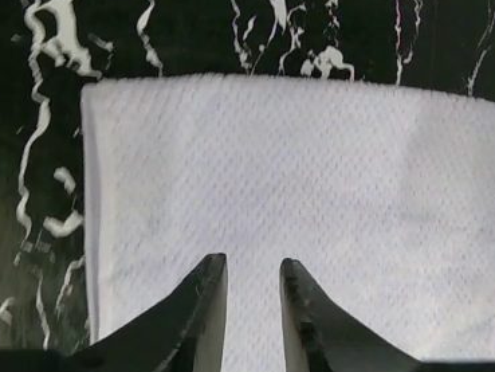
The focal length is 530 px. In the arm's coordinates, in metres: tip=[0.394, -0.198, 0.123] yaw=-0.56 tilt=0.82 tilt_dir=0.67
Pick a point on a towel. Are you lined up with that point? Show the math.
Towel: at (396, 188)
Spot straight below the gripper: (178, 221)
Gap right in the image: about 0.120 m
Gap up in the image: about 0.014 m
Image right, in the arm's axes = (cos(yaw), sin(yaw)) = (cos(-0.56), sin(-0.56)) = (0.847, -0.531)
Image up, in the arm's axes = (-sin(yaw), cos(yaw)) = (0.531, 0.847)
Move = gap right * image right + gap up * image up = 0.120 * (0.847, -0.531) + 0.014 * (0.531, 0.847) = (0.109, -0.052) m
Goal = tip + move = (0.394, -0.198) + (0.109, -0.052) = (0.503, -0.250) m
Length of the move = sqrt(0.109^2 + (-0.052)^2) = 0.121 m
Lined up (within 0.02 m)? 0.121 >= 0.02, so no
